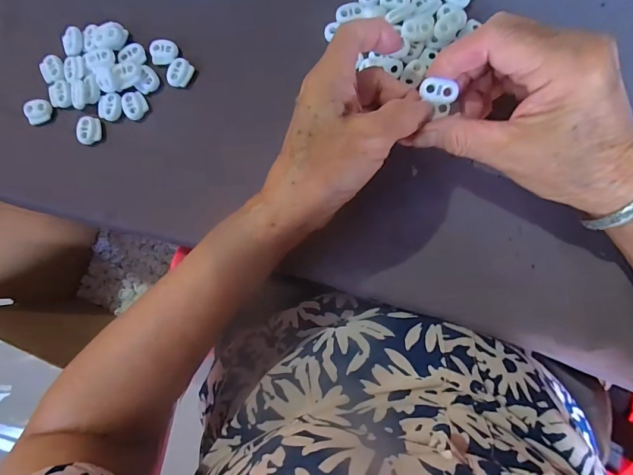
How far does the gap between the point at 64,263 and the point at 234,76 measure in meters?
0.605

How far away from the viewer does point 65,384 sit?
22.7cm

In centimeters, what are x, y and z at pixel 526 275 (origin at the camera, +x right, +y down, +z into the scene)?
(14.9, 2.7, 27.3)

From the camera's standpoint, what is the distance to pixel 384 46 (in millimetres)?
239

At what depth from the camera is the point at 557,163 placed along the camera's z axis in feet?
0.674

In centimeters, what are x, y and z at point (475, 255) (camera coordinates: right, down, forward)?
(11.5, 1.3, 27.7)

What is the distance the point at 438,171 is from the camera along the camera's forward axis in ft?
0.898

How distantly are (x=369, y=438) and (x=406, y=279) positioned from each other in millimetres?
113

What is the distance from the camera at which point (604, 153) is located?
0.198 meters

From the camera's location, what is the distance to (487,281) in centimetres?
27.8

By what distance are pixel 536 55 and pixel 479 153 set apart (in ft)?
0.174

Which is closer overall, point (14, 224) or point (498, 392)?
point (498, 392)

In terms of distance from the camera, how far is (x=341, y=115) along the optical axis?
7.99 inches

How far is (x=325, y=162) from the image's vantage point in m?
0.191

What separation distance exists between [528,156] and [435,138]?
5.0 cm

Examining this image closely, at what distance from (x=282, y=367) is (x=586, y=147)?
0.780 ft

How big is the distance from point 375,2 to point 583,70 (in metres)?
0.163

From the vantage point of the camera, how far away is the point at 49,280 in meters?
0.708

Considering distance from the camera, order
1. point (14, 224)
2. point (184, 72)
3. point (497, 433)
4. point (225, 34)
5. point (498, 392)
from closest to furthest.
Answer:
point (497, 433) → point (498, 392) → point (184, 72) → point (225, 34) → point (14, 224)

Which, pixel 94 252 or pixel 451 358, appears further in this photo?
pixel 94 252

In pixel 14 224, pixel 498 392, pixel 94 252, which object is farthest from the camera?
pixel 94 252

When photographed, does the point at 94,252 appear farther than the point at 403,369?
Yes

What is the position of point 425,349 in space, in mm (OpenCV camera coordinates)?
(75, 78, 261)
